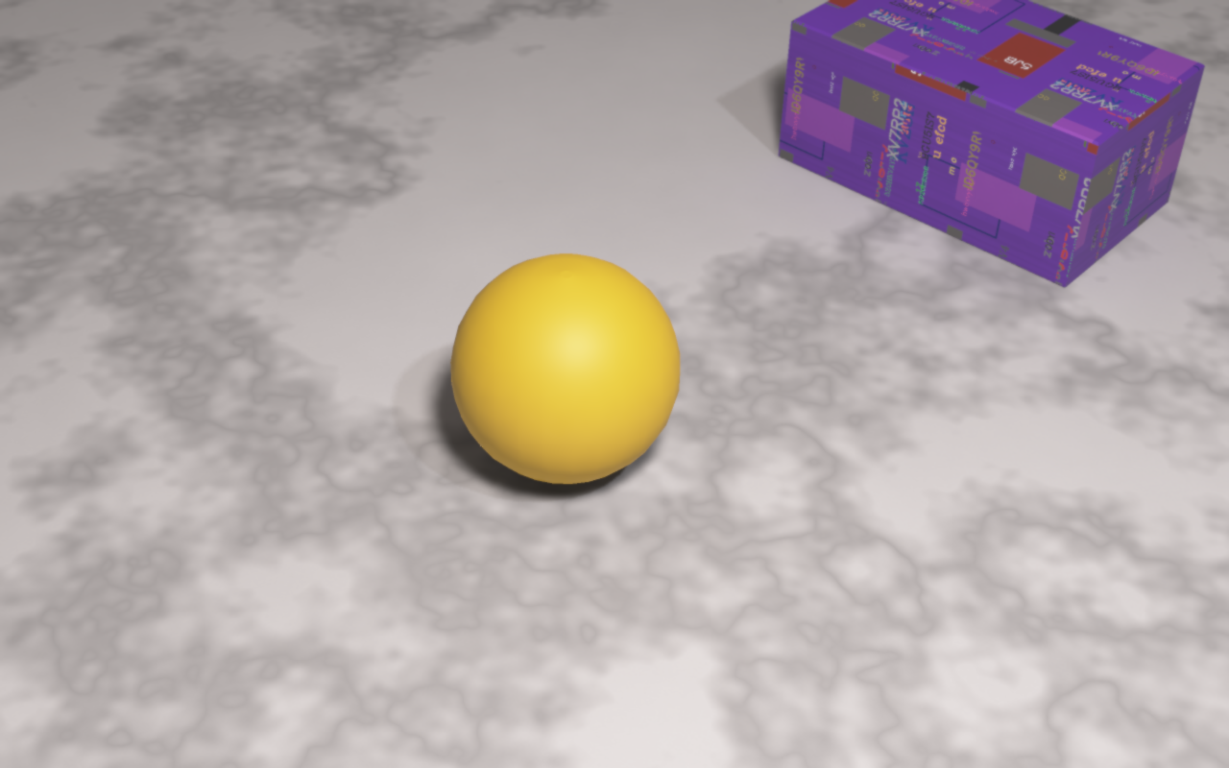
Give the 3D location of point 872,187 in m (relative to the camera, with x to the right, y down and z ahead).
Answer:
(0.095, -0.072, 0.623)

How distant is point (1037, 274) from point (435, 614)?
0.841ft

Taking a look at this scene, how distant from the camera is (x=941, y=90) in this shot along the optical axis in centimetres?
58.1

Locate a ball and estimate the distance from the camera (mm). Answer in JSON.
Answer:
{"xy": [566, 368], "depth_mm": 458}

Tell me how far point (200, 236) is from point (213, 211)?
1.6 cm

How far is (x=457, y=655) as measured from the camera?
1.473 ft

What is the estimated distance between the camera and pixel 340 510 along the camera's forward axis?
1.612ft

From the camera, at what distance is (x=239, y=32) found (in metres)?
0.718

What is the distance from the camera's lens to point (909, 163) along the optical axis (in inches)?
23.85

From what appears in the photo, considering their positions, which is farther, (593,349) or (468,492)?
(468,492)

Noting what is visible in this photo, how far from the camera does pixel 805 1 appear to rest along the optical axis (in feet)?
2.469

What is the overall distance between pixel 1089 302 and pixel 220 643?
0.313m

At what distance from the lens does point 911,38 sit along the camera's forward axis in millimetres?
602

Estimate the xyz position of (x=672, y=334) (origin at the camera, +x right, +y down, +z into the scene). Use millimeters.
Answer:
(17, -14, 483)

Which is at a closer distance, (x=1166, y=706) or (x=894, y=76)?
(x=1166, y=706)

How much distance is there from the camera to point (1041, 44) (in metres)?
0.601

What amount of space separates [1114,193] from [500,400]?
24.4 centimetres

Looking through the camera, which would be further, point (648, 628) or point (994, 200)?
point (994, 200)
